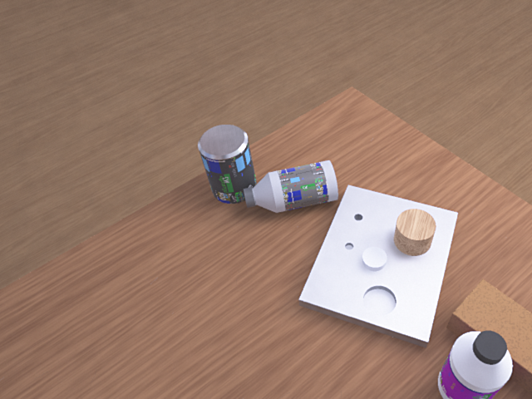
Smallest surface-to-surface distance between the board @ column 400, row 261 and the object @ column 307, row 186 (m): 0.006
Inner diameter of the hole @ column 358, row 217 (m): 0.013
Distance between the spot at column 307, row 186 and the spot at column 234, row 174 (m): 0.111
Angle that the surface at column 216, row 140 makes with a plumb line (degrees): 90
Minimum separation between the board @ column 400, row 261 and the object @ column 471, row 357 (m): 0.029
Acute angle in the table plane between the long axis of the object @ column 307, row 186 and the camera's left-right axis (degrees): 10
